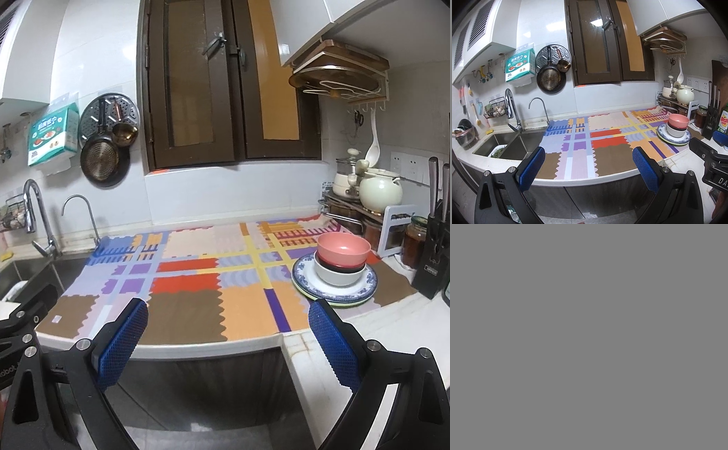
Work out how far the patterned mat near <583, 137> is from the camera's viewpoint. approximately 57.2 cm
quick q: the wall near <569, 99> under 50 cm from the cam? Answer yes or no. no
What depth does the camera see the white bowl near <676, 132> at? approximately 37.5 cm
